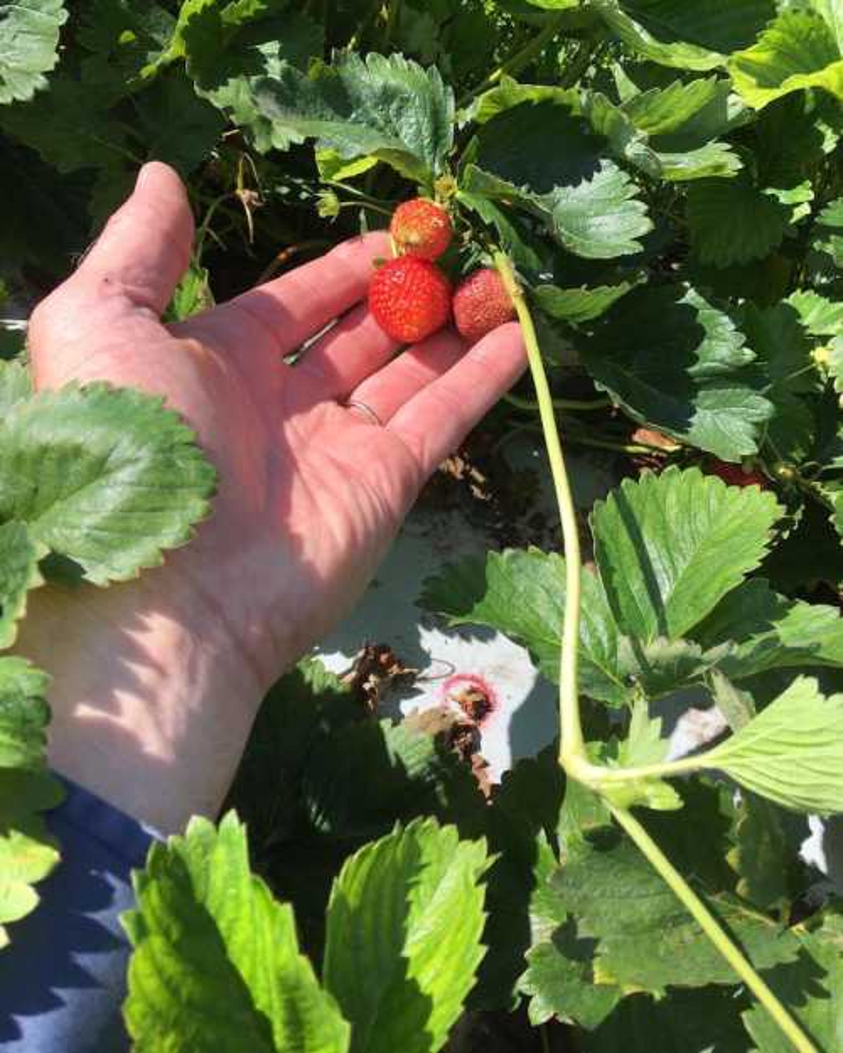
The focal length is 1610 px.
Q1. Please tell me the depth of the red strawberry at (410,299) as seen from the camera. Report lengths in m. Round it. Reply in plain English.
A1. The depth is 0.59m.

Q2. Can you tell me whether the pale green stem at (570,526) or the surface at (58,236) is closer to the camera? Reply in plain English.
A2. The pale green stem at (570,526) is nearer the lens.

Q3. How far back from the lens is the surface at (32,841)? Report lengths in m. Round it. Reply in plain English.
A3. 0.42m, roughly.

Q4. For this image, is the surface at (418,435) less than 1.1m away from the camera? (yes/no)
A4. yes

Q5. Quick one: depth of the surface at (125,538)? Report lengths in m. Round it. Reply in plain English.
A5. The depth is 0.46m.

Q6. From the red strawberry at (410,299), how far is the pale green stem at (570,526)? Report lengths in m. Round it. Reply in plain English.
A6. Best guess: 0.13m.

